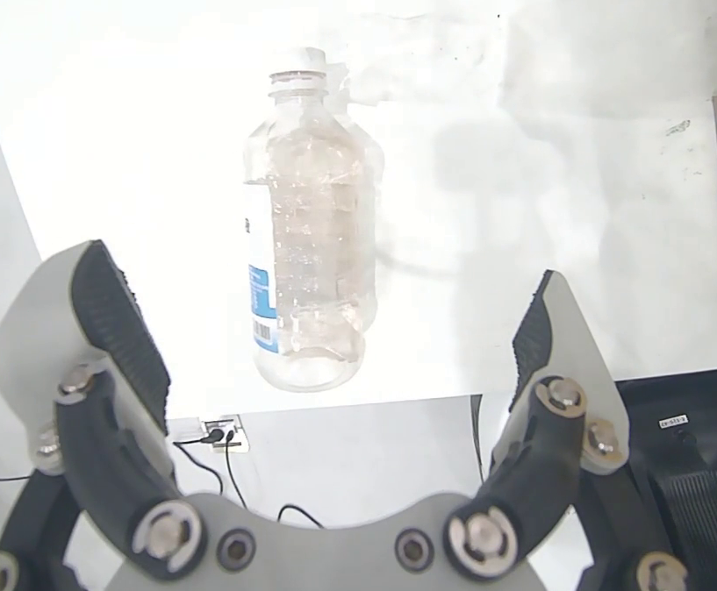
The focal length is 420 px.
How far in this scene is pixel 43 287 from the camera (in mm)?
90

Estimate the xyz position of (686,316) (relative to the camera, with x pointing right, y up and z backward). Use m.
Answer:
(0.198, -0.013, -0.259)

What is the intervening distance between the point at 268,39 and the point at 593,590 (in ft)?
0.892

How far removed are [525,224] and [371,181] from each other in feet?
0.313

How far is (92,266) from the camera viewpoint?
0.323ft

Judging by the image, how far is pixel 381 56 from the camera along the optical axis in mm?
229

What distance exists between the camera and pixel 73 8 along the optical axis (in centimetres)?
23.6

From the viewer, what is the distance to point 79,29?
0.240 m

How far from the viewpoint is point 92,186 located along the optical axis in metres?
0.278

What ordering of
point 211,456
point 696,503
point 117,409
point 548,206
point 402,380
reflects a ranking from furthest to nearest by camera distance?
point 211,456 → point 696,503 → point 402,380 → point 548,206 → point 117,409

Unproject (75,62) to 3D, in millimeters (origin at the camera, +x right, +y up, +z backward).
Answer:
(-189, 154, -248)

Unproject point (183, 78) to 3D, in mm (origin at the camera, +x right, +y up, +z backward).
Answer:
(-110, 137, -245)

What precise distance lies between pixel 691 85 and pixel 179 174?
0.304 meters

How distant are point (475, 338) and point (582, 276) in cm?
7.5

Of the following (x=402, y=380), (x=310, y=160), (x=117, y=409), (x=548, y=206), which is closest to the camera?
(x=117, y=409)

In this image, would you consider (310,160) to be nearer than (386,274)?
Yes

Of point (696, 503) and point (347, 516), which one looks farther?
point (347, 516)

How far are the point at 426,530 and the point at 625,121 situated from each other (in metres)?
0.248

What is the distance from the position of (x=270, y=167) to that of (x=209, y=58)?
0.100m

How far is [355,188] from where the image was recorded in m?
0.227

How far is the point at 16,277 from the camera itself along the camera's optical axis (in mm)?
1028

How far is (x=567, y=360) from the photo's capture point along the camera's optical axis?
0.101 m

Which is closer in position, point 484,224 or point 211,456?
point 484,224
